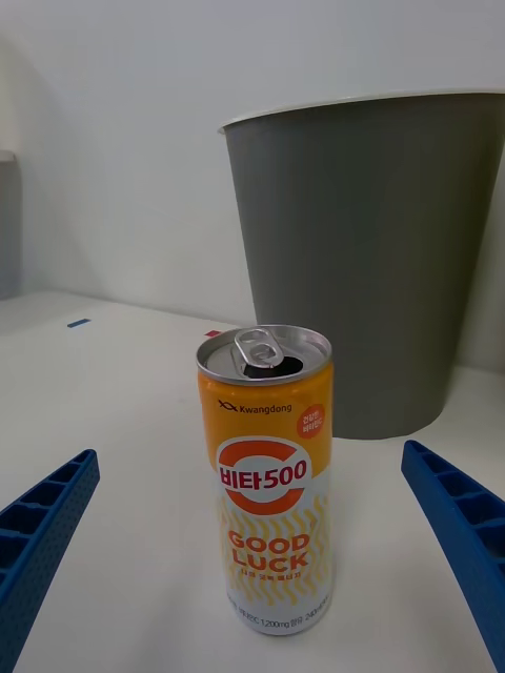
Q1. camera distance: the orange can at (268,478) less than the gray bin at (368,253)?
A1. Yes

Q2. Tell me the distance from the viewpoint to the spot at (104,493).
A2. 28.4 centimetres

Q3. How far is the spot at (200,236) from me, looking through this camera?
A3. 57.3 centimetres

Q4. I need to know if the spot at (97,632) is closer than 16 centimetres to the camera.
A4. No

